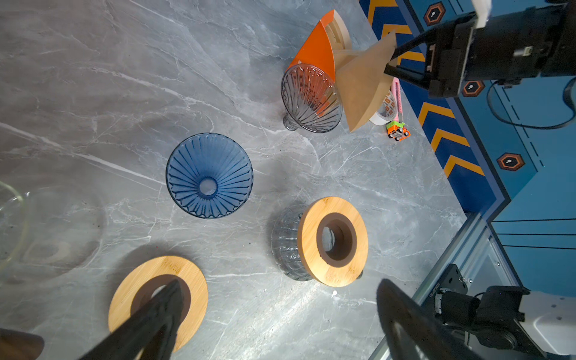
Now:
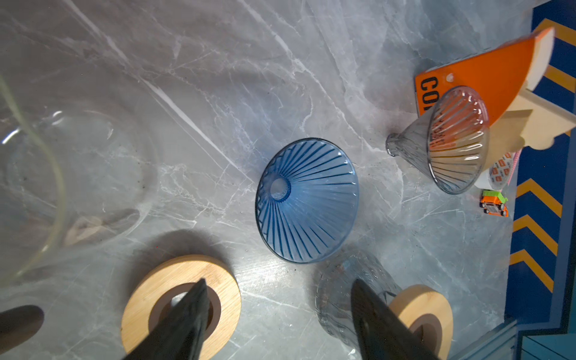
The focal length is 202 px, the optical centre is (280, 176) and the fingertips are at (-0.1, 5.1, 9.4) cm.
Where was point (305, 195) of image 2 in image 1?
[230, 183]
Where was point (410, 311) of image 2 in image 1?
[311, 219]
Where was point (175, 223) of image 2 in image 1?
[134, 243]
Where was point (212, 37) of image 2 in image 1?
[118, 108]
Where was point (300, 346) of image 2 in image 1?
[281, 304]
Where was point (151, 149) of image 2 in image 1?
[97, 197]
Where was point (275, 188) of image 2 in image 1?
[205, 188]
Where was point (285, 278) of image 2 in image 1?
[244, 253]
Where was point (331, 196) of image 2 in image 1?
[248, 175]
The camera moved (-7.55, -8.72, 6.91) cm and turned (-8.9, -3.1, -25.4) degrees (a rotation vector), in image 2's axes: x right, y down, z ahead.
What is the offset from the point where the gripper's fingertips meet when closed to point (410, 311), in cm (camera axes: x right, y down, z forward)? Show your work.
In image 1: (311, 219)
Lens distortion: small
Without the rotation = (311, 219) rotated by (8.9, 3.1, 25.4) degrees = (307, 199)
Parallax in y = 199 − 311 = -112 px
Pixels from centre = 199 − 176 = 23 px
Depth = (focal length × move down − pixels from centre × move ahead) ÷ parallax = (202 × (-8.72) − 23 × 6.91) ÷ (-112) = (-1761.44 − 158.93) ÷ (-112) = -1920.37 ÷ (-112) = 17.1 cm
Right of the camera ≈ 11.1 cm
Down from the camera ≈ 10.7 cm
Offset = (right, down, depth) − fingertips = (11.1, 10.7, 17.1) − (-0.1, 5.1, 9.4) = (11.2, 5.6, 7.7) cm
Is that point where the fingertips would close? no
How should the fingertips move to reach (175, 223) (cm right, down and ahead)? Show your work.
In image 1: (134, 243)
Lens distortion: small
Without the rotation = (134, 243) rotated by (8.9, 3.1, 25.4) degrees = (145, 147)
Parallax in y = 147 − 223 = -76 px
Pixels from centre = 147 − 176 = -29 px
Depth = (focal length × move down − pixels from centre × move ahead) ÷ parallax = (202 × (-8.72) − (-29) × 6.91) ÷ (-76) = (-1761.44 − (-200.39)) ÷ (-76) = -1561.05 ÷ (-76) = 20.5 cm
Right of the camera ≈ -10.6 cm
Down from the camera ≈ 4.5 cm
Offset = (right, down, depth) − fingertips = (-10.6, 4.5, 20.5) − (-0.1, 5.1, 9.4) = (-10.5, -0.6, 11.1) cm
Is that point where the fingertips would close? no
